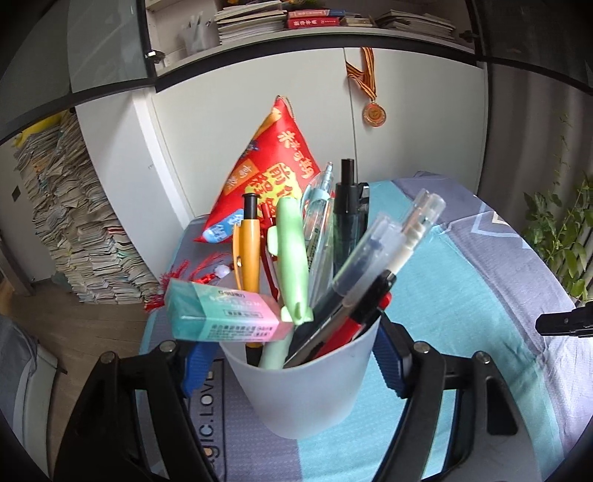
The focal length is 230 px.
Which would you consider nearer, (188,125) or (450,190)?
(450,190)

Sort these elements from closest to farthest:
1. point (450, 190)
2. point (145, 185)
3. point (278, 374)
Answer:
point (278, 374)
point (450, 190)
point (145, 185)

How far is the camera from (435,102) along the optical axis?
1.597 feet

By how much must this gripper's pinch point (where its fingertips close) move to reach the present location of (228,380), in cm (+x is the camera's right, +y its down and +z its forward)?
(-6.5, 9.6, 4.7)

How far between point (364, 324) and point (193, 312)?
0.201 ft

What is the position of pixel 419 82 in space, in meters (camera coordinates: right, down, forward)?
(0.342, -0.447, 0.452)

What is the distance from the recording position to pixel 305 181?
0.271 metres

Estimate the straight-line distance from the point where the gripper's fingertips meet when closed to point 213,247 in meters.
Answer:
0.253

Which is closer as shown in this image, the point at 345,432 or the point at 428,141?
the point at 345,432

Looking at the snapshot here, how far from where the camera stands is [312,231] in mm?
102

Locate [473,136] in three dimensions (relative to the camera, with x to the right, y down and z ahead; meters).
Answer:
(0.612, -0.365, 0.550)

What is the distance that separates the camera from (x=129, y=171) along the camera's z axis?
1.583ft

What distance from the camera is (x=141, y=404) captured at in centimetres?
14.7

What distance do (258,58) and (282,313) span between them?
1.894 feet

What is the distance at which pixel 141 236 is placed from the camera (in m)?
0.620

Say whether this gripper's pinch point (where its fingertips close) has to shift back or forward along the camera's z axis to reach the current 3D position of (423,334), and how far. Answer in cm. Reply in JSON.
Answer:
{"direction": "forward", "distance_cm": 5.2}

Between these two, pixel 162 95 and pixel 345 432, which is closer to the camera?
pixel 345 432

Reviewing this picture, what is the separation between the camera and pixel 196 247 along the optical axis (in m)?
0.351

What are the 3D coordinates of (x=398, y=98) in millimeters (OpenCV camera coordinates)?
(275, -392, 489)

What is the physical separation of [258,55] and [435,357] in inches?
24.67

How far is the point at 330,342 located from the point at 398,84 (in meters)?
0.653

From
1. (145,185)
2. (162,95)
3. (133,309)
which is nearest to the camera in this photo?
(162,95)

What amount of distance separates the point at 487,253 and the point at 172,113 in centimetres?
73.4

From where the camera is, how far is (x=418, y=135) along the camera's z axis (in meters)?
0.558

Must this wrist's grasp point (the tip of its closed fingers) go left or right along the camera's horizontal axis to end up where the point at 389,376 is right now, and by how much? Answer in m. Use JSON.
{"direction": "right", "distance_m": 0.036}

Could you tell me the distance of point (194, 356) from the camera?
71 millimetres

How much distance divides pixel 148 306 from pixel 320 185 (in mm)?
291
